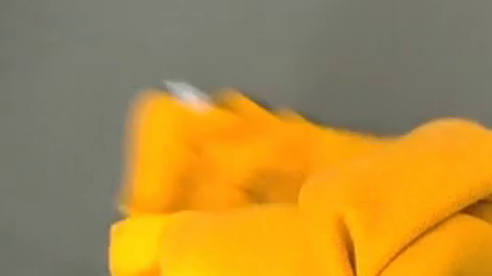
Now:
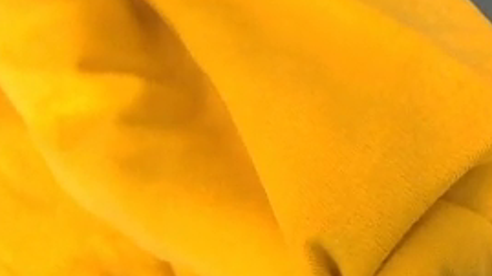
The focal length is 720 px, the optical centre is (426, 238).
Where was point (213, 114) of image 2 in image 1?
out of view
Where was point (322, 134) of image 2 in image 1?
out of view
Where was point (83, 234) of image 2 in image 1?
out of view
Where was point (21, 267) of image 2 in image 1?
out of view
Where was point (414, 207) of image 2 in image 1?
moved
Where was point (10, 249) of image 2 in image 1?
out of view
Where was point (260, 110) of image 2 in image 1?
out of view
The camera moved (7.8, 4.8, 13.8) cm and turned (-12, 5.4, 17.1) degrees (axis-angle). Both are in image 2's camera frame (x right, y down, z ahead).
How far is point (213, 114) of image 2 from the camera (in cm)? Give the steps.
In image 1: out of view, so can't triangulate
Depth ≈ 18.9 cm
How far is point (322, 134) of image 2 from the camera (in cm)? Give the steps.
In image 1: out of view, so can't triangulate
Depth ≈ 16.0 cm
